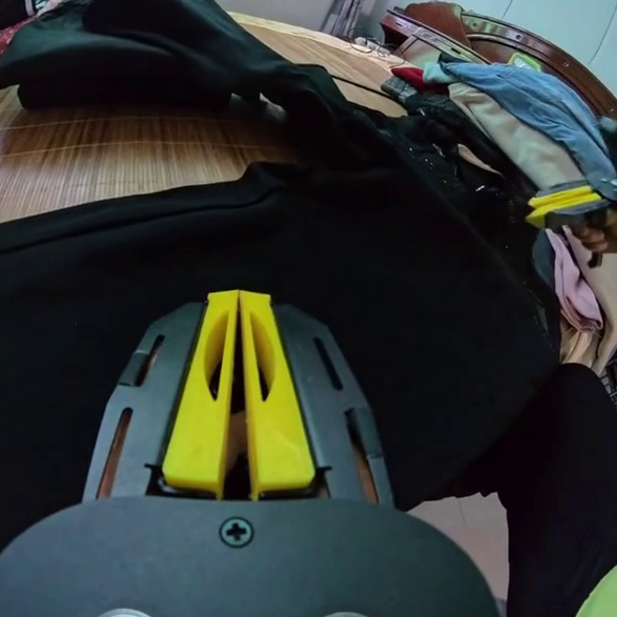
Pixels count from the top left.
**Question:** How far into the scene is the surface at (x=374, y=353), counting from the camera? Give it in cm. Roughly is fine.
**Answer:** 29

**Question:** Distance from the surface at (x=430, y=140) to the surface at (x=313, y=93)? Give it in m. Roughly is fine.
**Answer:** 0.54

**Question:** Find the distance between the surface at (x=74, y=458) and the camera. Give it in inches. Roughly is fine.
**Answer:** 6

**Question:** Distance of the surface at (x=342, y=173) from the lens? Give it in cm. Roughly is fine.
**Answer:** 38

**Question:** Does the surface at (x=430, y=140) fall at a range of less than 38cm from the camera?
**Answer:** no

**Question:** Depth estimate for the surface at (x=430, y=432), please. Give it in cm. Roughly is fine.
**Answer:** 27

